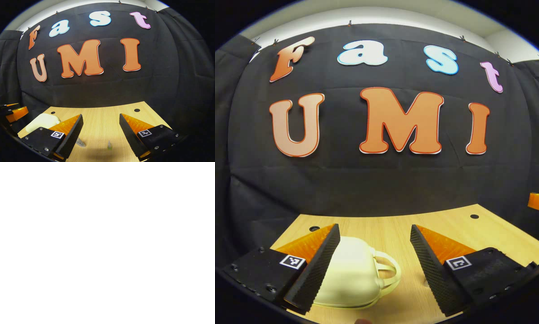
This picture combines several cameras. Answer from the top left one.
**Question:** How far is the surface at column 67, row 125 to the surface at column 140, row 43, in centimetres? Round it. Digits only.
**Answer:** 69

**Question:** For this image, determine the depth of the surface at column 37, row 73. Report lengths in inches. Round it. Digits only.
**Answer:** 21

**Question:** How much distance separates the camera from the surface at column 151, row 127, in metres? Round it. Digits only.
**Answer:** 0.08

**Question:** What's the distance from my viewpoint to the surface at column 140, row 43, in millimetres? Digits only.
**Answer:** 526

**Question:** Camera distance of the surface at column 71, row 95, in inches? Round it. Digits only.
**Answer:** 26

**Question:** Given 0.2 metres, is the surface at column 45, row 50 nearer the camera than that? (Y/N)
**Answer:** N

